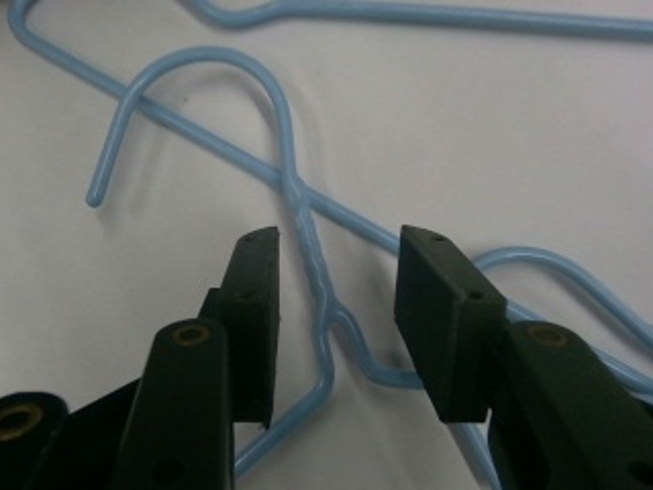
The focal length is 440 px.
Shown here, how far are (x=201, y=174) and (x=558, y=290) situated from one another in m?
0.105

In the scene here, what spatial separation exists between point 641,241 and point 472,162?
5.0 cm

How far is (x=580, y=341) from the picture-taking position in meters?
0.068

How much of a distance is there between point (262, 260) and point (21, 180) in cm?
9.4

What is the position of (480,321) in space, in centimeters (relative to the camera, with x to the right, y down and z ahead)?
(2.4, 1.2, 7.1)

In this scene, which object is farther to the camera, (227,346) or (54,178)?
(54,178)

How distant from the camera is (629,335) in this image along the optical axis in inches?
4.75

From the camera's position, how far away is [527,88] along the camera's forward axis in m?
0.134

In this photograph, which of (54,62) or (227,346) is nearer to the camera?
(227,346)

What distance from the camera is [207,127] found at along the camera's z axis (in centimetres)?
13.1

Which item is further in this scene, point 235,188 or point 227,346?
point 235,188

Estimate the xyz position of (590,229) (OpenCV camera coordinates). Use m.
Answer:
(0.072, -0.004, 0.126)

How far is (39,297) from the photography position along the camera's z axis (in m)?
0.122

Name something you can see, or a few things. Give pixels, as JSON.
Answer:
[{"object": "blue wire hanger", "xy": [309, 256]}]

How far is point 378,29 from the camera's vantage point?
0.138 m

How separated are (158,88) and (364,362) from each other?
10.2cm

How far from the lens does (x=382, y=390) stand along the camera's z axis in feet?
0.386

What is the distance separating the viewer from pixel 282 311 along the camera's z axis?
121 millimetres
